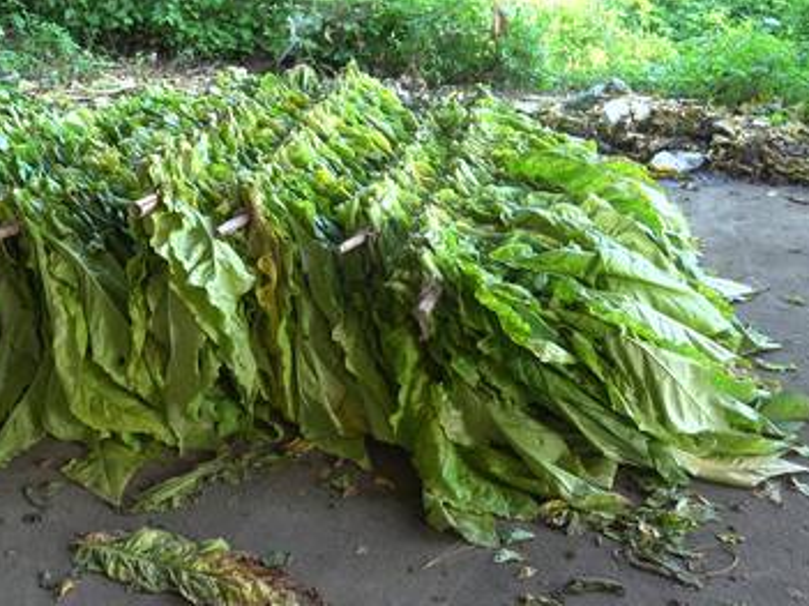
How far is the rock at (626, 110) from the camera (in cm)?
708.2
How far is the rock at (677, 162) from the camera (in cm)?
635.5
